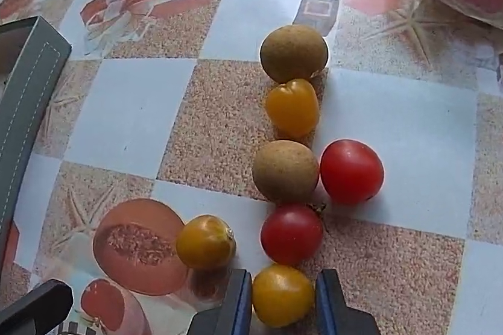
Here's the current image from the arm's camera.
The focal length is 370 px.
[request] From this photo, how wide is the red tomato near column 352, row 170? Tell me briefly.
[reply] That'd be about 2.2cm.
[request] Estimate how far from the lens the kiwi near column 292, row 50 is. Tell me briefly.
[reply] 13.8cm.
[request] What's the distance from my viewpoint to the red tomato near column 352, row 170? Tell me briefly.
[reply] Around 12.4cm.
